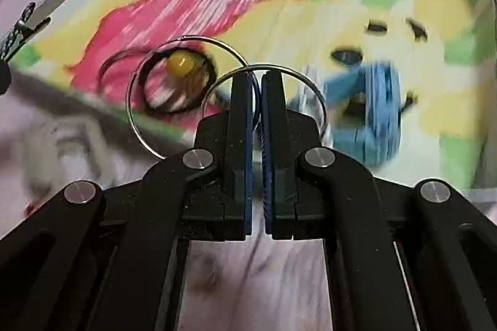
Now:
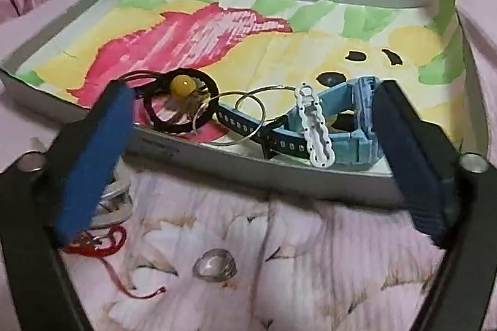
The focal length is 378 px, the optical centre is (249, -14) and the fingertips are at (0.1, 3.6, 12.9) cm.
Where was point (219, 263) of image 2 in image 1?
[203, 271]
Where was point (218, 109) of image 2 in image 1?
[215, 93]
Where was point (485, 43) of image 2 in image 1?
out of view
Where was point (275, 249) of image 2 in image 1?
[264, 258]
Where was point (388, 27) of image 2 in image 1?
out of view
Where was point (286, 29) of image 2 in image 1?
out of view
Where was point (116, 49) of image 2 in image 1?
[119, 20]
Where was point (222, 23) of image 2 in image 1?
out of view
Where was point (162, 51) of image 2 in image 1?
[166, 20]
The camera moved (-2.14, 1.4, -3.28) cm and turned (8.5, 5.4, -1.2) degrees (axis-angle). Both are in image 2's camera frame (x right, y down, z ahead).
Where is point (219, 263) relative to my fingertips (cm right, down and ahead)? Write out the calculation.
Same point in image 1: (203, 271)
Lens distortion: too large to triangulate
Estimated depth ≈ 14.7 cm
Right of the camera ≈ -1.4 cm
Down from the camera ≈ 13.5 cm
From the fingertips = (right, down, depth) - fingertips = (-1.4, 13.5, 14.7) - (0.1, 3.6, 12.9) = (-1.5, 9.9, 1.8) cm
Would the fingertips close on that exact spot? no
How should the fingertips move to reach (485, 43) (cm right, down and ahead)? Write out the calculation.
Same point in image 1: out of view, so can't triangulate
Estimated depth ≈ 27.7 cm
Right of the camera ≈ 20.4 cm
Down from the camera ≈ 5.0 cm
From the fingertips = (right, down, depth) - fingertips = (20.4, 5.0, 27.7) - (0.1, 3.6, 12.9) = (20.3, 1.4, 14.8) cm
Would the fingertips close on that exact spot? no
